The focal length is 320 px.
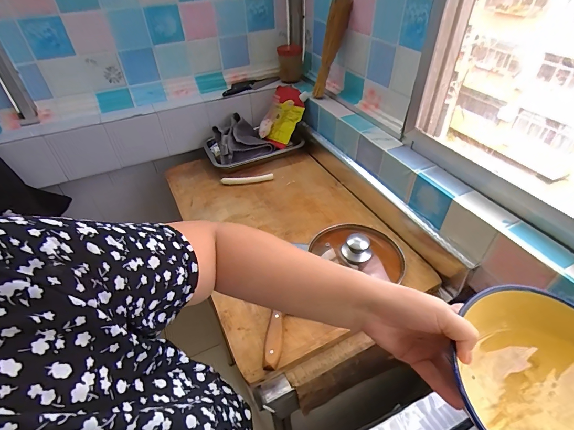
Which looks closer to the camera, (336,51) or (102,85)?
(336,51)

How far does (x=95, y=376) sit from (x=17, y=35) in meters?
1.020

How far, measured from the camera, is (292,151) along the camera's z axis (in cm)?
99.8

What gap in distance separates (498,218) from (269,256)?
437 millimetres

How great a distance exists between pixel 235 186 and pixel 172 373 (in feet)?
2.192

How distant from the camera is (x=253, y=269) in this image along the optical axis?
35.8 cm

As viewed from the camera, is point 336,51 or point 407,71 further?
point 336,51

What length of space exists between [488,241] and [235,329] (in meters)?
0.483

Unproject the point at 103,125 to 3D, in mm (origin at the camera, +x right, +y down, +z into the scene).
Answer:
(-522, -255, 912)

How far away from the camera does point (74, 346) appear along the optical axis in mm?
202

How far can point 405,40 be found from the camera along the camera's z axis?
0.706 metres

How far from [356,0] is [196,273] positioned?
31.07 inches

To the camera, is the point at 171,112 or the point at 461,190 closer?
the point at 461,190

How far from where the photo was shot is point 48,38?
85.6 centimetres

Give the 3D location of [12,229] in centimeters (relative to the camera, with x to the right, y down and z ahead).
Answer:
(-17.7, 1.0, 20.7)

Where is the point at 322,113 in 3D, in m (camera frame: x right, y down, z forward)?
(0.102, -0.287, 0.909)

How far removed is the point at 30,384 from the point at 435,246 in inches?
26.93

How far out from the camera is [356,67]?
88.0 cm

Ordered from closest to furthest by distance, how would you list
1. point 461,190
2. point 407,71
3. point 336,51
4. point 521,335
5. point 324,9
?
point 521,335, point 461,190, point 407,71, point 336,51, point 324,9

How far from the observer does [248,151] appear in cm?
94.2

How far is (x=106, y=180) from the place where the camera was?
1002 millimetres

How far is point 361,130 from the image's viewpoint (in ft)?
2.701

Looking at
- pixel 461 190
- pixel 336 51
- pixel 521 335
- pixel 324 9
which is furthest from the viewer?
pixel 324 9
